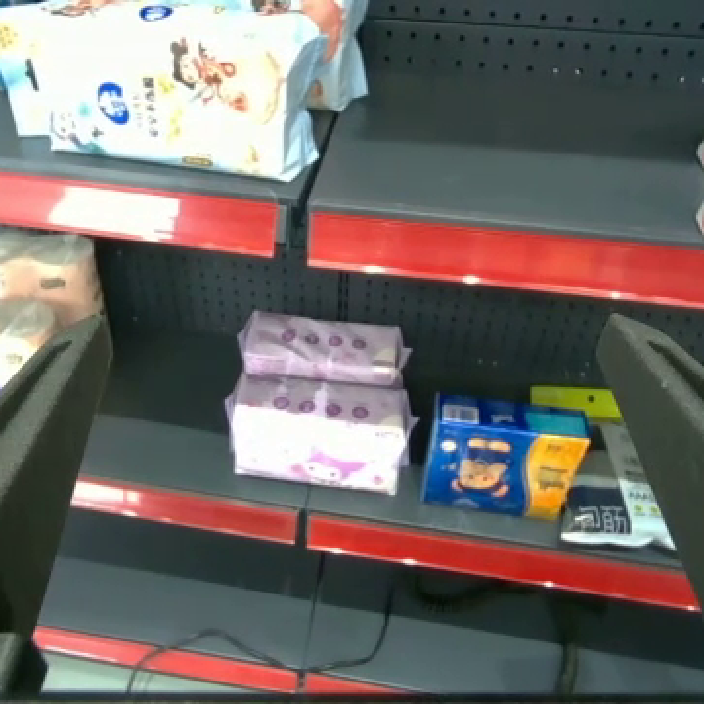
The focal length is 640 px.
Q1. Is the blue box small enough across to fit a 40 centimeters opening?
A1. yes

